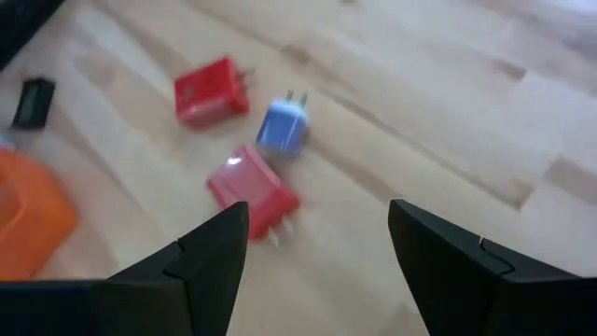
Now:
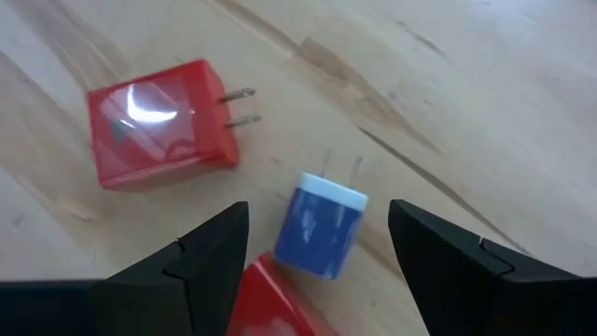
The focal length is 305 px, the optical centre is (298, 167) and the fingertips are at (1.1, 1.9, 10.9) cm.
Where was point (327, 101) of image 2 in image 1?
[296, 74]
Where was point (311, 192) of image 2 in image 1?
[277, 111]
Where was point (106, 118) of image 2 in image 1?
[182, 88]
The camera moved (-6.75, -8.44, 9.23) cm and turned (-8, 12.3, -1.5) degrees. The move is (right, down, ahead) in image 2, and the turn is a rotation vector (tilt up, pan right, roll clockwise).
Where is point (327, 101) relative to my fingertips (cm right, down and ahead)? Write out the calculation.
In image 1: (296, 74)
Lens distortion: small
Without the rotation = (296, 74) rotated by (8, -12.3, 1.5) degrees = (231, 21)
Disparity in x = 231 − 327 = -96 px
Pixels from centre = 231 − 298 = -67 px
Depth = (focal length × move right − pixels from centre × move ahead) / disparity = (305 × (-6.75) − (-67) × 9.23) / (-96) = (-2058.75 − (-618.41)) / (-96) = -1440.34 / (-96) = 15.0 cm
Right of the camera = (x − centre x) × depth / focal length = (327 − 298) × 15.0 / 305 = 1.4 cm
Down from the camera = (y − centre y) × depth / focal length = (101 − 167) × 15.0 / 305 = -3.2 cm
Offset = (right, down, depth) − fingertips = (1.4, -3.2, 15.0) − (1.1, 1.9, 10.9) = (0.3, -5.1, 4.1) cm
Between the fingers? no
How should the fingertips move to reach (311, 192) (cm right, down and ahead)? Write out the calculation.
In image 1: (277, 111)
Lens distortion: small
Without the rotation = (277, 111) rotated by (8, -12.3, 1.5) degrees = (209, 61)
Disparity in y = 61 − 192 = -131 px
Pixels from centre = 61 − 167 = -106 px
Depth = (focal length × move down − pixels from centre × move ahead) / disparity = (305 × (-8.44) − (-106) × 9.23) / (-131) = (-2574.2 − (-978.38)) / (-131) = -1595.82 / (-131) = 12.2 cm
Right of the camera = (x − centre x) × depth / focal length = (311 − 298) × 12.2 / 305 = 0.5 cm
Down from the camera = (y − centre y) × depth / focal length = (192 − 167) × 12.2 / 305 = 1.0 cm
Offset = (right, down, depth) − fingertips = (0.5, 1.0, 12.2) − (1.1, 1.9, 10.9) = (-0.6, -0.9, 1.3) cm
Between the fingers? maybe
